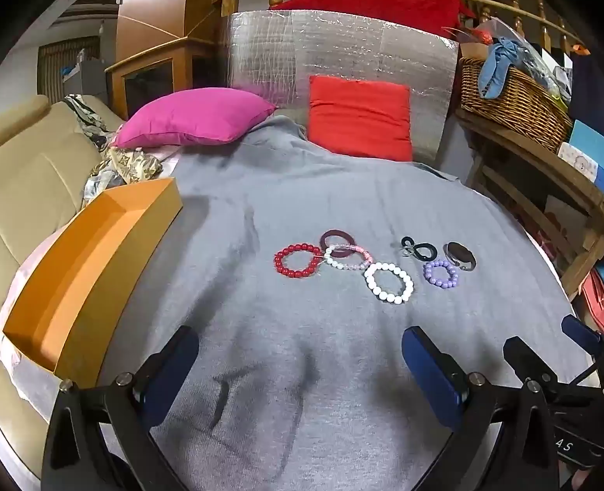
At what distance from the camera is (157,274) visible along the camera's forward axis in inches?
11.01

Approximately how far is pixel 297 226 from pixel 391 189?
0.27 meters

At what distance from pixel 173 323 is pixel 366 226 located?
314mm

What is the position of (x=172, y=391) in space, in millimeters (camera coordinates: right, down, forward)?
(-49, 54, 68)

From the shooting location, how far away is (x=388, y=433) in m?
0.15

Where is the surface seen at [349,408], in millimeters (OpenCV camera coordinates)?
(43, 142, 172)

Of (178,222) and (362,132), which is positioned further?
(362,132)

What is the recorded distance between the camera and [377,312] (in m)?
0.25

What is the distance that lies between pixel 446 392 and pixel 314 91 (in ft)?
3.33

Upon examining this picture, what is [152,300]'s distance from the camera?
248 millimetres

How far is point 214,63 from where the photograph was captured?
770 millimetres

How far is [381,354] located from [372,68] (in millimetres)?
1036

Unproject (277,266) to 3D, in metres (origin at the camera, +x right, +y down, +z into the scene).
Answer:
(-0.032, 0.027, 0.312)

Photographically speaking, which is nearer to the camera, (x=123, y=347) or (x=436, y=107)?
(x=123, y=347)

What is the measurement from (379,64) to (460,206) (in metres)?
0.71

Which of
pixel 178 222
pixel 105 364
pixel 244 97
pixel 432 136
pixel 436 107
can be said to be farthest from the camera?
pixel 432 136

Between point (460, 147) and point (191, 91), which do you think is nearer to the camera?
point (191, 91)

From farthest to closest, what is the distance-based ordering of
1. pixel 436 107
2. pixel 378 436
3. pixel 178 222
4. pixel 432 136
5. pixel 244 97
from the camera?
pixel 432 136
pixel 436 107
pixel 244 97
pixel 178 222
pixel 378 436

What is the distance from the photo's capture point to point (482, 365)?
19.0 centimetres

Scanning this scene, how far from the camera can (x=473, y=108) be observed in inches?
22.77

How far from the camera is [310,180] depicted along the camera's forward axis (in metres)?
0.52

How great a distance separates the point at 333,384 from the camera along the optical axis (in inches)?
7.49

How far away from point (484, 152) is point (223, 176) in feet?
3.75
